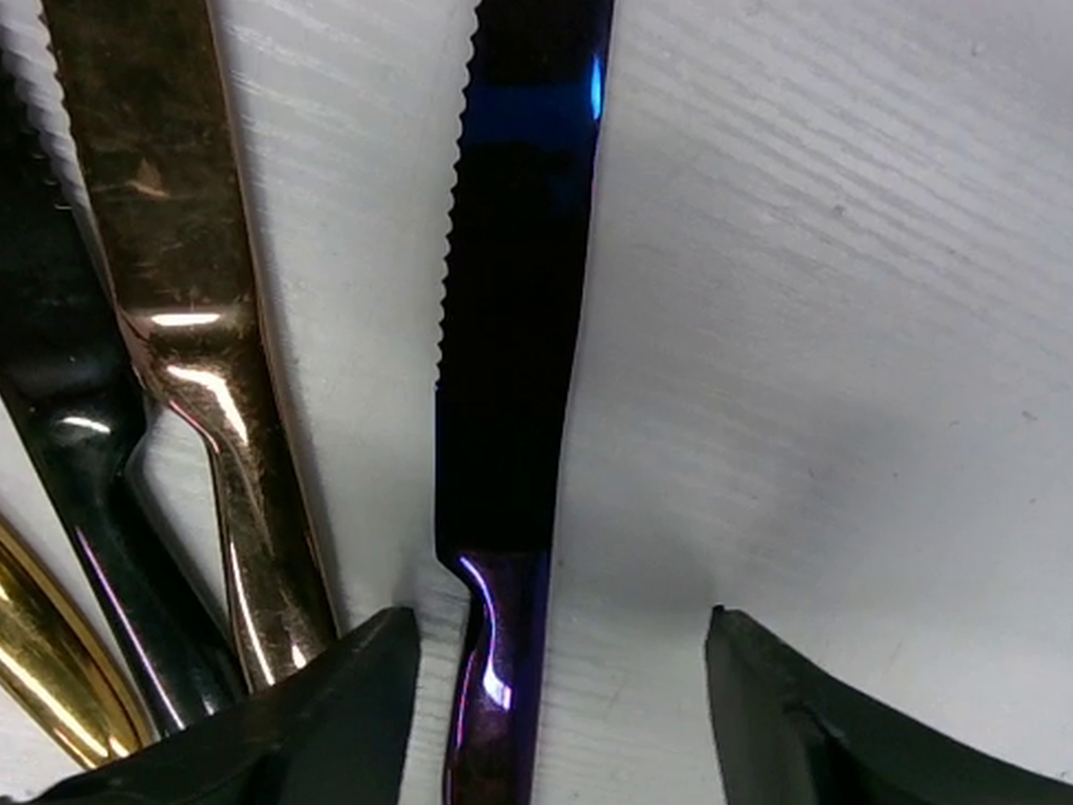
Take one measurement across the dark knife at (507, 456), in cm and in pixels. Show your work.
True size ≈ 1.8 cm
Edge pixels: (438, 449), (556, 461)
Size in pixels = √((556 - 438)² + (461 - 449)²) = 119 px
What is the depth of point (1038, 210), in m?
0.120
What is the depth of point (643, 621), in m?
0.153
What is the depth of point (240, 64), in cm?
10.4
